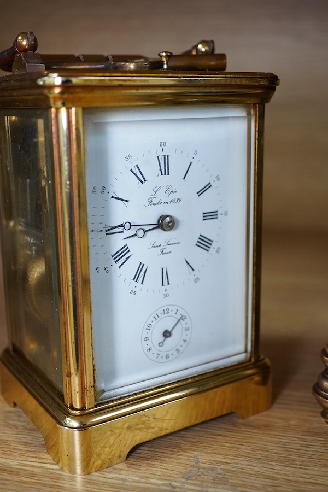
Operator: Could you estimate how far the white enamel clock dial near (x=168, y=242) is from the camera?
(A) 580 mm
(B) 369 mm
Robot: (B) 369 mm
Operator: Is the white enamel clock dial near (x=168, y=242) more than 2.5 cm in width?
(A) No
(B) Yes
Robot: (B) Yes
